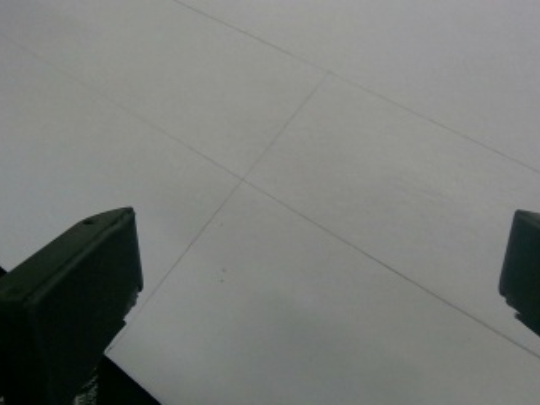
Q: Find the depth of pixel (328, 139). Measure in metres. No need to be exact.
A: Approx. 0.21 metres
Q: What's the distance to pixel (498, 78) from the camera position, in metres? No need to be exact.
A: Approx. 0.22 metres
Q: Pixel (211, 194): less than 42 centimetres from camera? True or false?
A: True
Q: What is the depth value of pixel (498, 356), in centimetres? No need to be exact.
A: Approx. 16 centimetres
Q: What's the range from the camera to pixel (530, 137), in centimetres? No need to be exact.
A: Approx. 21 centimetres
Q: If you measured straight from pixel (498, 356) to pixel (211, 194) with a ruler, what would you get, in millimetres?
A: Approx. 161 millimetres
